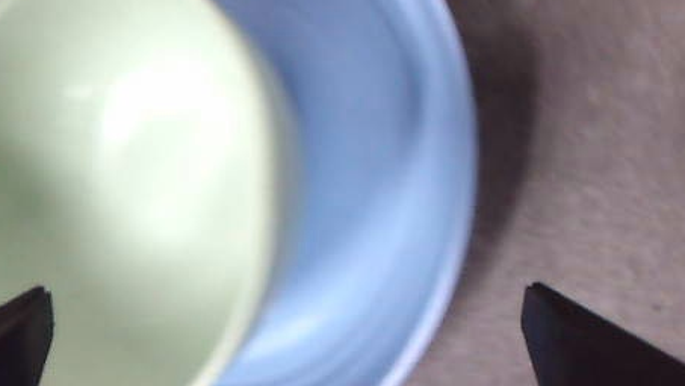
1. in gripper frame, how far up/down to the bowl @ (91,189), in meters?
down 0.036
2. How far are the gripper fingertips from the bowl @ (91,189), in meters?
0.150
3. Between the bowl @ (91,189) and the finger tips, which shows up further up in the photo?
the bowl @ (91,189)
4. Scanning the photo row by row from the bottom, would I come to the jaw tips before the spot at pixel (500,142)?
yes
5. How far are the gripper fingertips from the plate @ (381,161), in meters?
0.095
